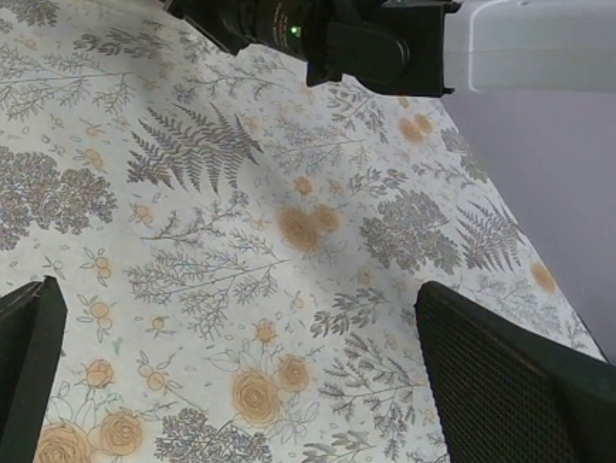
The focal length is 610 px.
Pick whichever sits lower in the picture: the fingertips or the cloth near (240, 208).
The fingertips are lower in the picture.
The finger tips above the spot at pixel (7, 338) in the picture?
Yes.
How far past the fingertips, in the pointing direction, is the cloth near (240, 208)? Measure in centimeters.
The approach-axis offset between the TCP and the cloth near (240, 208) is 26.5 cm.
